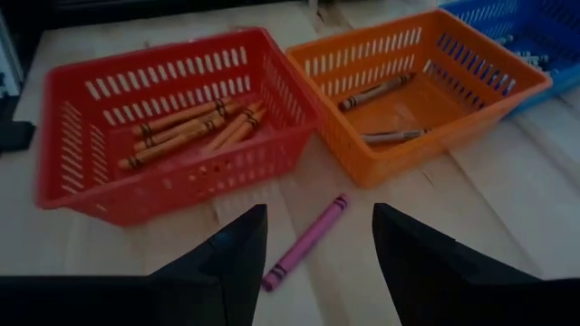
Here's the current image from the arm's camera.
Suppose a half-photo thumbnail must exclude the part of the orange basket at pixel <411, 91>. Which half, left or right, should it show?
Left
To drag the orange basket at pixel <411, 91> toward the middle of the image, which side of it do you hold, right or left?
Left
